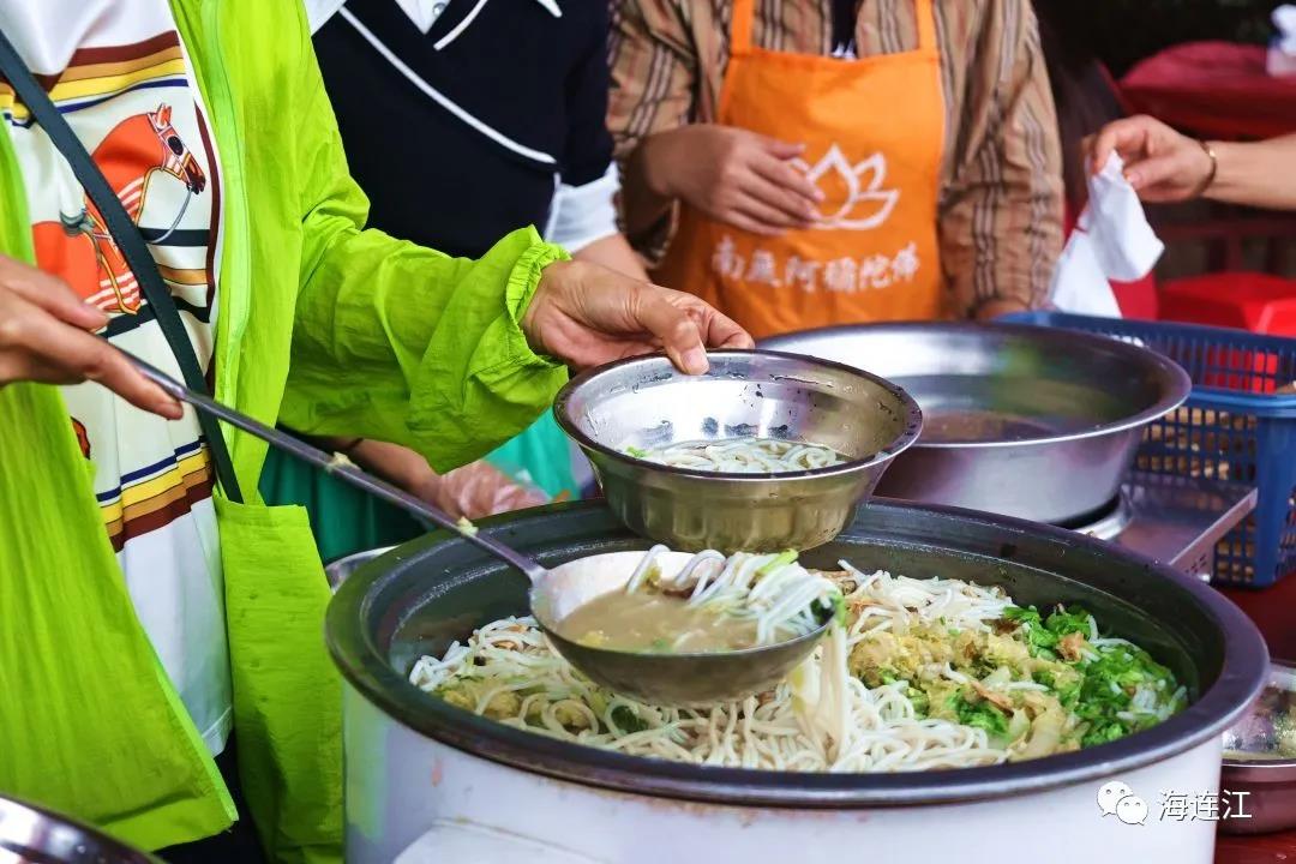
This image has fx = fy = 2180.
Estimate how far from the lens point <73, 187> is. Tell me briefly.
=> I'd say 1.22 meters.
From this vantage point, how far off is the large metal pot at <1009, 411>? Tell me briefly.
=> The depth is 1.72 meters.
From the camera, how far is point <19, 114>? Tell me briefly.
=> It's 1.20 meters away.
Is the metal ladle at <557, 588> located more distant from the camera compared to point <384, 186>? Answer yes or no.
=> No
what depth is point <838, 121> at
Tell me briefly.
=> The camera is 2.22 meters from point <838, 121>.
